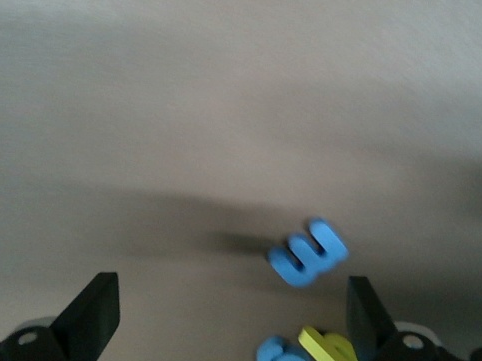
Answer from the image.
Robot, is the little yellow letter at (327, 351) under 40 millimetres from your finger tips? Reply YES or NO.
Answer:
NO
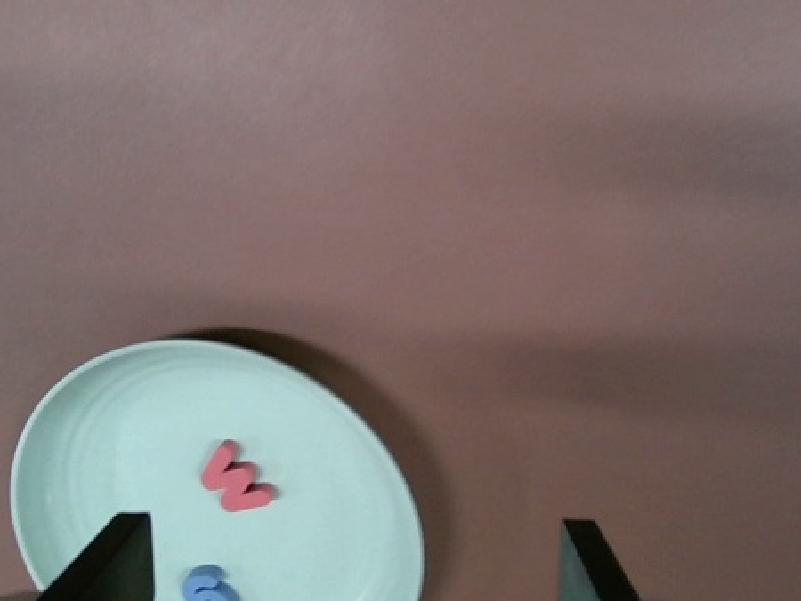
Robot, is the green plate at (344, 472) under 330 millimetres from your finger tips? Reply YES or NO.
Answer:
YES
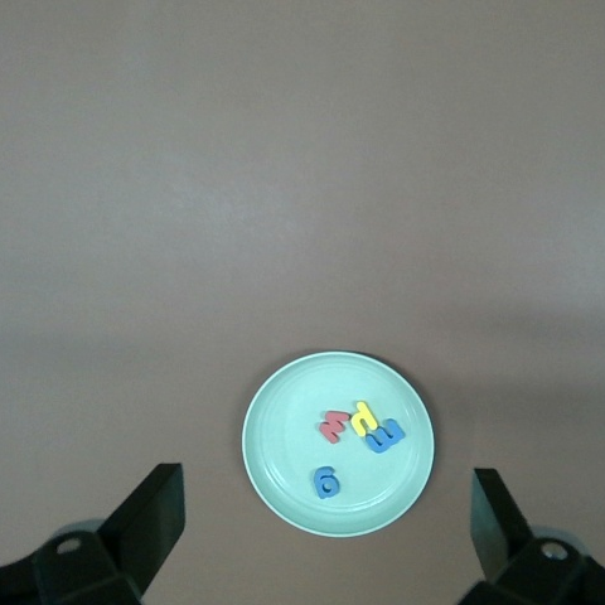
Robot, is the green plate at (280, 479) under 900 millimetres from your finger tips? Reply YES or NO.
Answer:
YES
